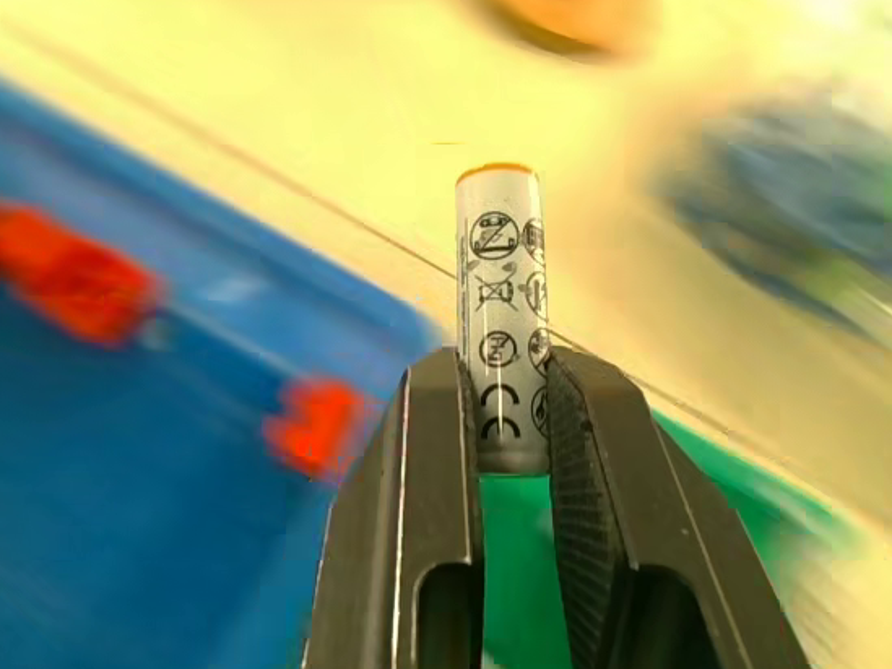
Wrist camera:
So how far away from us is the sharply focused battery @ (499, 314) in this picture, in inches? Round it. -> 4
